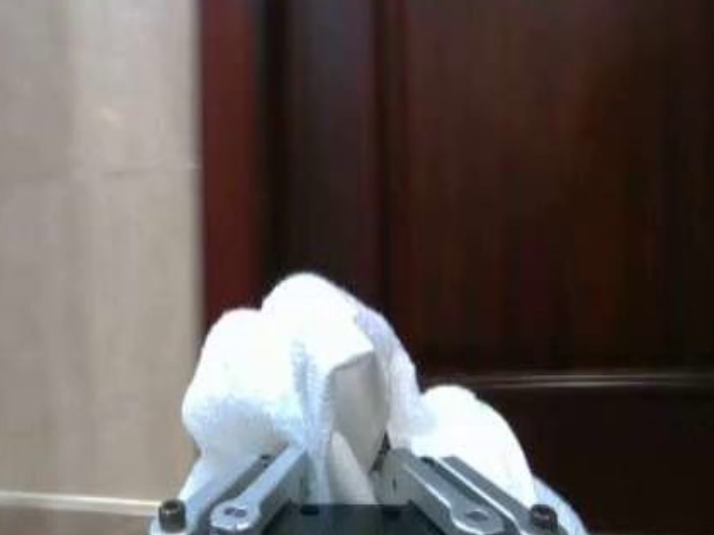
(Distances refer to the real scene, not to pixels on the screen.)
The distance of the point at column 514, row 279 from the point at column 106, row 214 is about 0.49 m.
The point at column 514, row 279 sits 0.67 m from the camera.
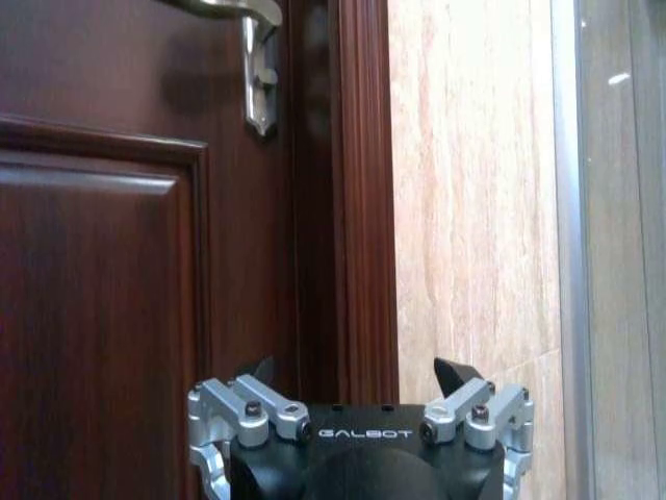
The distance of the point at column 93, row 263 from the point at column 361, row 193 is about 0.30 m.
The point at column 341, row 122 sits 0.41 m from the camera.
